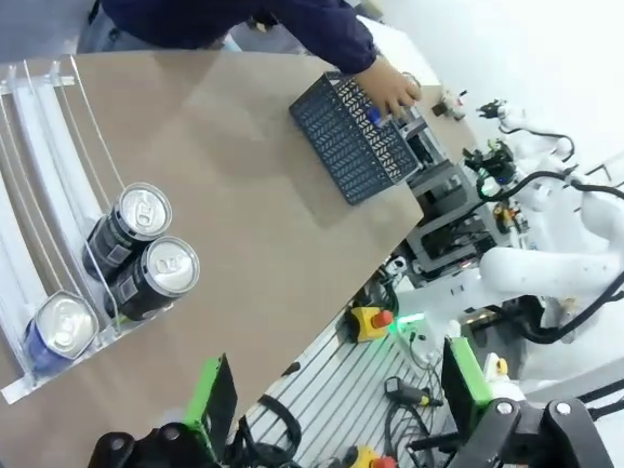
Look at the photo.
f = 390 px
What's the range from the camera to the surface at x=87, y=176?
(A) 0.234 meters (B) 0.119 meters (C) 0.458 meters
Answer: C
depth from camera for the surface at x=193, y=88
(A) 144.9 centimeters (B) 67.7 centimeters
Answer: B
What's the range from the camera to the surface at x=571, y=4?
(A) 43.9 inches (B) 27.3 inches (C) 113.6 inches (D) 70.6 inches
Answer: C
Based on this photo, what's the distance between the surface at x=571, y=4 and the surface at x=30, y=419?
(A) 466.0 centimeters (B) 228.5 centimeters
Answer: A
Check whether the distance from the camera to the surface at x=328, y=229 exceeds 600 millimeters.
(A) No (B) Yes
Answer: B
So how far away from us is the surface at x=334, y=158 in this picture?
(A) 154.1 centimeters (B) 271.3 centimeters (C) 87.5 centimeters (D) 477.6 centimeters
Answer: C
